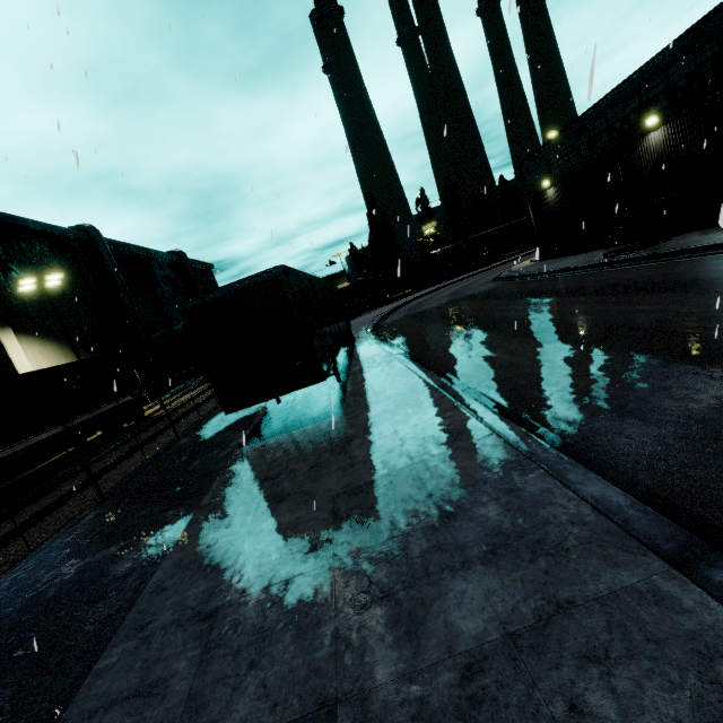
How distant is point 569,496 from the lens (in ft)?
11.5

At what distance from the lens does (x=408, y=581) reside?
322 cm

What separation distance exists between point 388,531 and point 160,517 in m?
5.74

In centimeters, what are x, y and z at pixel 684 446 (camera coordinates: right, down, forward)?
(358, 95, 402)

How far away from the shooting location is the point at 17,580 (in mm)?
6449

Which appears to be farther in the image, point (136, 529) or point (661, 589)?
point (136, 529)

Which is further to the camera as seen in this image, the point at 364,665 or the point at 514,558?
the point at 514,558

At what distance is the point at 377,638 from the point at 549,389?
535cm

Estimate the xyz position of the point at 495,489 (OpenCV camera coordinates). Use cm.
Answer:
(148, 142, 401)

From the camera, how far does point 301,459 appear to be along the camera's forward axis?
6852mm

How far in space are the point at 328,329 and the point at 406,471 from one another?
7739 millimetres

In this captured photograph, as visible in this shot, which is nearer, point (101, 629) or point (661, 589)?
point (661, 589)

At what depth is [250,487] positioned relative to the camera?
252 inches

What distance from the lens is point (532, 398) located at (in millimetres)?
6523

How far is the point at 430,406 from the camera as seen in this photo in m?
7.15

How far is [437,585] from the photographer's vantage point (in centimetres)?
306

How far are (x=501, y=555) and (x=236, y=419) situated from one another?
1294 centimetres

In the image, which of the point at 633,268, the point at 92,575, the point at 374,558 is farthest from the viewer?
the point at 633,268

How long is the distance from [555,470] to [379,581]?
7.22ft

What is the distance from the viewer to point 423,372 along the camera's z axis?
9680mm

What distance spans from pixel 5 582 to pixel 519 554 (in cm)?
885

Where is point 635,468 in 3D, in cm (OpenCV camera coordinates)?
(300, 117, 396)

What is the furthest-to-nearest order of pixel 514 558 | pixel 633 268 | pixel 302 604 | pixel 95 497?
1. pixel 633 268
2. pixel 95 497
3. pixel 302 604
4. pixel 514 558
